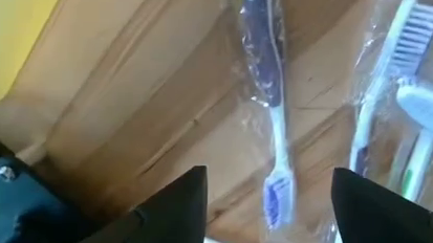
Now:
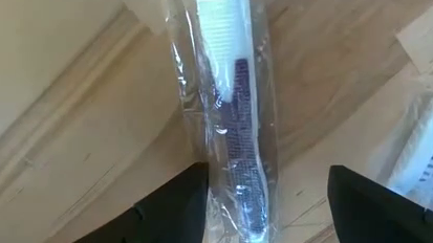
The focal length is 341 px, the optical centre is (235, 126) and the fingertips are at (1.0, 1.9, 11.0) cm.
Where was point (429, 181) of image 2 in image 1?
[397, 67]
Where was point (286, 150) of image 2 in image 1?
[296, 44]
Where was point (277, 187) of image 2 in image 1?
[293, 74]
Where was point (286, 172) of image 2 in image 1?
[298, 62]
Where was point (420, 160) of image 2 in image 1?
[389, 47]
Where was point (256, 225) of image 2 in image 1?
[274, 99]
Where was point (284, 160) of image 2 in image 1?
[296, 52]
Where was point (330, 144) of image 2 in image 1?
[327, 40]
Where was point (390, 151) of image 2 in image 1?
[369, 43]
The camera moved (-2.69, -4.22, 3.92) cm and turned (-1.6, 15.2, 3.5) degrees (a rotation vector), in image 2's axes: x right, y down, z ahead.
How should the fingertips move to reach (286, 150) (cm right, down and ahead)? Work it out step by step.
Same point in image 1: (296, 44)
Lens distortion: small
Corrected for the turn = (296, 44) rotated by (1.6, -15.2, -3.5) degrees = (200, 34)
Disparity in y = 34 − 150 = -116 px
Pixels from centre = 34 − 126 = -92 px
Depth = (focal length × move down − pixels from centre × move ahead) ÷ disparity = (341 × (-4.22) − (-92) × 3.92) ÷ (-116) = (-1439.02 − (-360.64)) ÷ (-116) = -1078.38 ÷ (-116) = 9.3 cm
Right of the camera = (x − centre x) × depth ÷ focal length = (286 − 235) × 9.3 ÷ 341 = 1.4 cm
Down from the camera = (y − centre y) × depth ÷ focal length = (150 − 126) × 9.3 ÷ 341 = 0.7 cm
From the fingertips = (right, down, depth) − fingertips = (1.4, 0.7, 9.3) − (1.0, 1.9, 11.0) = (0.4, -1.2, -1.7) cm
Between the fingers? maybe
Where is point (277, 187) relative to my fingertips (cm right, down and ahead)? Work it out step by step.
Same point in image 1: (293, 74)
Lens distortion: small
Corrected for the turn = (293, 74) rotated by (1.6, -15.2, -3.5) degrees = (198, 64)
Disparity in y = 64 − 187 = -123 px
Pixels from centre = 64 − 126 = -62 px
Depth = (focal length × move down − pixels from centre × move ahead) ÷ disparity = (341 × (-4.22) − (-62) × 3.92) ÷ (-123) = (-1439.02 − (-243.04)) ÷ (-123) = -1195.98 ÷ (-123) = 9.7 cm
Right of the camera = (x − centre x) × depth ÷ focal length = (277 − 235) × 9.7 ÷ 341 = 1.2 cm
Down from the camera = (y − centre y) × depth ÷ focal length = (187 − 126) × 9.7 ÷ 341 = 1.7 cm
From the fingertips = (right, down, depth) − fingertips = (1.2, 1.7, 9.7) − (1.0, 1.9, 11.0) = (0.2, -0.2, -1.3) cm
Between the fingers? yes
